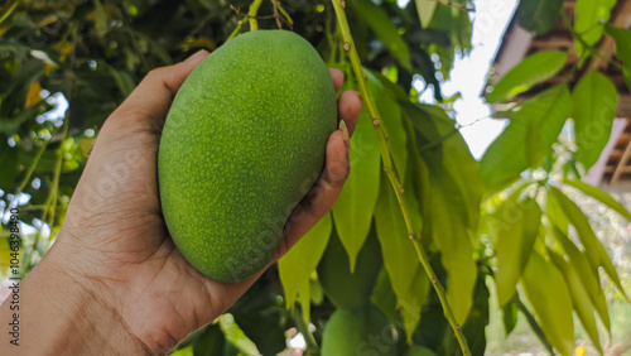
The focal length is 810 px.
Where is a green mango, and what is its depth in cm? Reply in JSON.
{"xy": [244, 149], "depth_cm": 41.6}
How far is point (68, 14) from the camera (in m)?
0.59
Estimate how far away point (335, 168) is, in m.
0.44
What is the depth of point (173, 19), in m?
0.61
